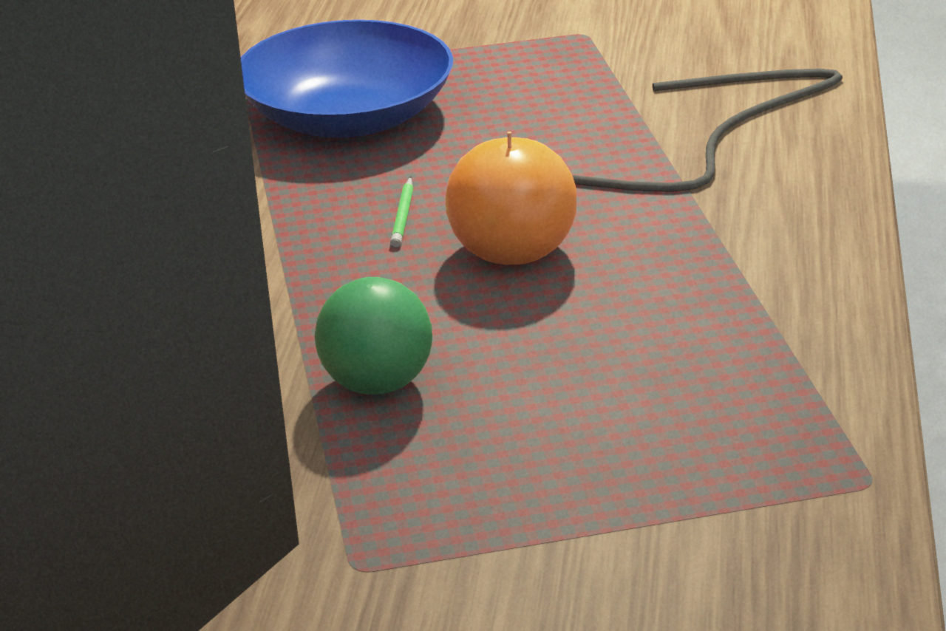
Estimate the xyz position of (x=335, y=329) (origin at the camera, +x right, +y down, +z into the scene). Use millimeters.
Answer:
(-76, 8, 963)

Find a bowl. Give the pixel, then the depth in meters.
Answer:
(345, 76), 1.333 meters

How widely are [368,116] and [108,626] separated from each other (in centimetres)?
61.6

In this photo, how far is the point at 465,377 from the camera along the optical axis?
1011mm

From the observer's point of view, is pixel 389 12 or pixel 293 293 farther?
pixel 389 12

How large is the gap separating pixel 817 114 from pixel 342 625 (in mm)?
606

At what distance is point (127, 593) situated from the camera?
66.1 centimetres

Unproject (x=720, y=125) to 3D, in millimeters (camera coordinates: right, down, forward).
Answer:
(177, -136, 1247)

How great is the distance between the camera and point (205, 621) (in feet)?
2.33

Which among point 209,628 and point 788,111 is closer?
point 209,628

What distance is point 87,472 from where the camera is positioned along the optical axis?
0.62 metres

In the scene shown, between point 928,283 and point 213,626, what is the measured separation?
205.5 cm

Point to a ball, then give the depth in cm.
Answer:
[373, 335], 95.6 cm

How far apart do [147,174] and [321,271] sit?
51.3 cm

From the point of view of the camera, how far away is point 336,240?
114.5 centimetres

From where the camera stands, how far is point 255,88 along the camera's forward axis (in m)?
1.29

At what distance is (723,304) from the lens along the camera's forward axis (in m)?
1.06

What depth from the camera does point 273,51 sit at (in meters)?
1.32

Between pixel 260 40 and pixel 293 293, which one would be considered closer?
pixel 293 293
